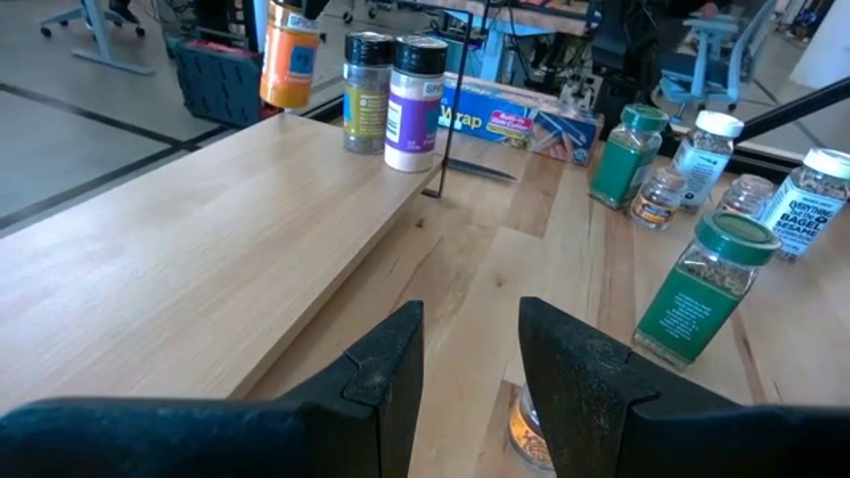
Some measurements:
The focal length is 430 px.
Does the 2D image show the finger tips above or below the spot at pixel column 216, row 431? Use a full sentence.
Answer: The finger tips appear above the spot at pixel column 216, row 431 in the 2D image.
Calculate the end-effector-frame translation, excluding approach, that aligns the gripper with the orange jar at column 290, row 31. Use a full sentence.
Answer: Move 131mm left and 102mm up to align with the orange jar at column 290, row 31.
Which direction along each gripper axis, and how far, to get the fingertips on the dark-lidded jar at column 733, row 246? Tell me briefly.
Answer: You'd move 169mm right, 32mm down and 139mm forward.
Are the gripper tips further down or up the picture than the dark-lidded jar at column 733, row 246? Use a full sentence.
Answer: The gripper tips are further down in the picture.
